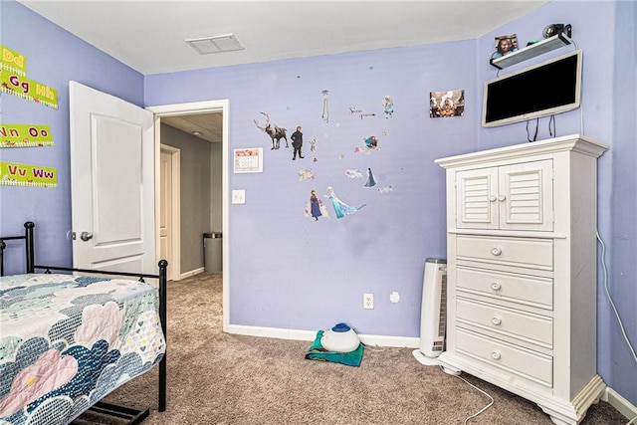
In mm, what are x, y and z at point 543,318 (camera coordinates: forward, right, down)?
(1608, 1150, 538)

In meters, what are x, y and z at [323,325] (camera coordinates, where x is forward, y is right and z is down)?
(2.59, 0.04, 0.93)

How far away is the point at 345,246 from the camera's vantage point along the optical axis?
2543mm

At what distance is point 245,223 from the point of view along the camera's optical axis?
2.72 metres

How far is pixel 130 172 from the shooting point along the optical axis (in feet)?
8.48

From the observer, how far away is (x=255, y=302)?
2715 mm

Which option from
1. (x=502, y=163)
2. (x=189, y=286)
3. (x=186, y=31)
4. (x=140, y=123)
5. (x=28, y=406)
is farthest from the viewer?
(x=189, y=286)

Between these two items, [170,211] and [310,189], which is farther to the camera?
[170,211]

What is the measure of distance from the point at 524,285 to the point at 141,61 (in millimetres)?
3245

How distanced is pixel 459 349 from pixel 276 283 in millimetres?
1450

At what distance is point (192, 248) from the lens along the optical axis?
16.7 ft

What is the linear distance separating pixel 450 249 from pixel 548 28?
1.44 meters

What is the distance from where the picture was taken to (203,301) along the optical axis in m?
3.66

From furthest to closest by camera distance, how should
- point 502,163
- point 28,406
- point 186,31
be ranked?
point 186,31 > point 502,163 > point 28,406

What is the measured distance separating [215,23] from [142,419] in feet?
7.89

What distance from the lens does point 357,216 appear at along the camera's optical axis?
252 centimetres

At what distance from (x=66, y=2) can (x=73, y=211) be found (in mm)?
1310

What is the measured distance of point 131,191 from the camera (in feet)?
8.52

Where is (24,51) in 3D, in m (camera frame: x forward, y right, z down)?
(1.95, -1.82, -1.00)

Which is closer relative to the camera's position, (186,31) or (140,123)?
(186,31)

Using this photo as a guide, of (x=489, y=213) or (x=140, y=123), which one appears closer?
(x=489, y=213)

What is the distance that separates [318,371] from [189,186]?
152 inches

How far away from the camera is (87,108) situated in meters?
2.23
